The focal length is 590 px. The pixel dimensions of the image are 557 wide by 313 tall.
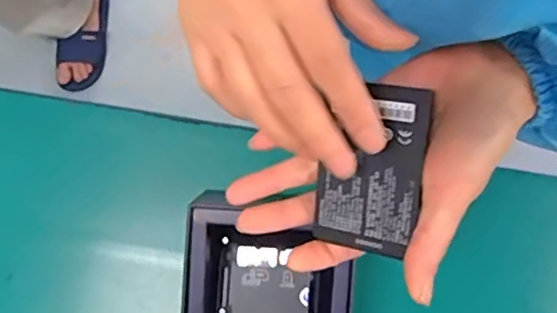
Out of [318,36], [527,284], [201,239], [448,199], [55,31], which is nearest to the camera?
[318,36]

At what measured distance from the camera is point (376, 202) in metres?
0.308

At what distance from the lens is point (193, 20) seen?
271mm

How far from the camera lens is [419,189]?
294mm

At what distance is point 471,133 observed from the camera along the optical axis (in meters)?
0.284

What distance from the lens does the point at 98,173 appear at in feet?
1.855

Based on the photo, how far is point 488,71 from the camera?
0.290 m

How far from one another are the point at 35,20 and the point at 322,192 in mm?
1051

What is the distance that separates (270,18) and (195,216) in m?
0.173

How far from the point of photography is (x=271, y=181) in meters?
0.329

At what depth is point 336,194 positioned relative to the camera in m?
0.318

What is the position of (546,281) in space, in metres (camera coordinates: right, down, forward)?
(0.287, 0.134, 0.620)

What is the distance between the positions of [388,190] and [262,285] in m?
0.162

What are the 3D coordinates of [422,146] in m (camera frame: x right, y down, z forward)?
(0.072, -0.005, 0.291)

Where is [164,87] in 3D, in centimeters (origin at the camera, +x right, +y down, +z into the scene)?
(-25.1, -15.4, 131.6)

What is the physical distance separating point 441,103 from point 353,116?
0.189 feet

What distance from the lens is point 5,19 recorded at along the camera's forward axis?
1.130m

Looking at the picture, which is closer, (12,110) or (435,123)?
(435,123)

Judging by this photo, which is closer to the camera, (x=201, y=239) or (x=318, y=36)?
(x=318, y=36)

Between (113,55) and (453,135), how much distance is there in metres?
1.122

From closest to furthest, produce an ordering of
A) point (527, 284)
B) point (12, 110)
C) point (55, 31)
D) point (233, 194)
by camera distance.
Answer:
point (233, 194)
point (12, 110)
point (527, 284)
point (55, 31)

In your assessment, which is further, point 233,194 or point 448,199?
point 233,194

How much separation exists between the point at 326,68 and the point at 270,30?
29mm
